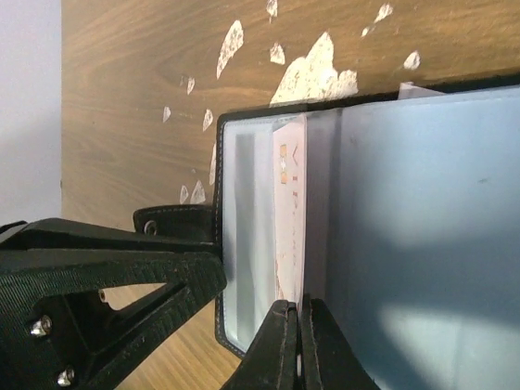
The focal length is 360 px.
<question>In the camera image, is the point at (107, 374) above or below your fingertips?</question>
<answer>Below.</answer>
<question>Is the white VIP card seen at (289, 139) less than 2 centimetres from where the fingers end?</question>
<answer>Nope.</answer>
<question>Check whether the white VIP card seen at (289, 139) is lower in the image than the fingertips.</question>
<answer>Nope.</answer>
